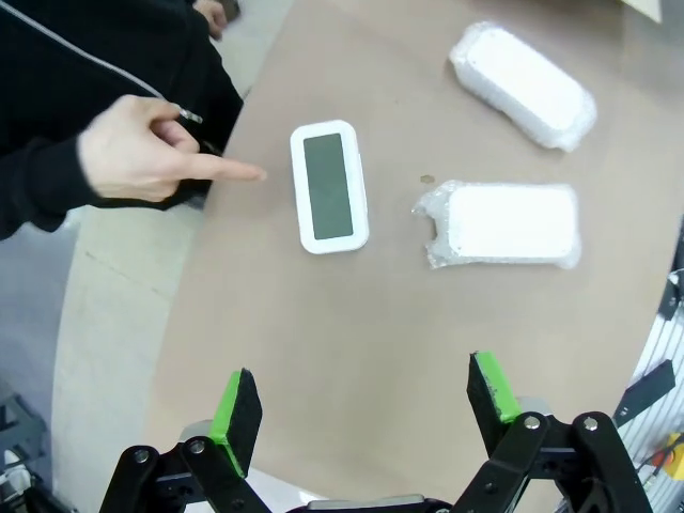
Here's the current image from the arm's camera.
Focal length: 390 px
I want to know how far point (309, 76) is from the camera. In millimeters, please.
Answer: 435 millimeters
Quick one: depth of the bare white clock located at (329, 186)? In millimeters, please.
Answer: 390 millimeters
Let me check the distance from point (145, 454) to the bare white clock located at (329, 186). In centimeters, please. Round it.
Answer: 33 centimeters
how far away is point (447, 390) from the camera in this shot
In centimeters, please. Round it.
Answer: 43 centimeters
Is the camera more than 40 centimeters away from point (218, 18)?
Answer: Yes
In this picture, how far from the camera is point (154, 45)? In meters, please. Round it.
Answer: 0.38 meters
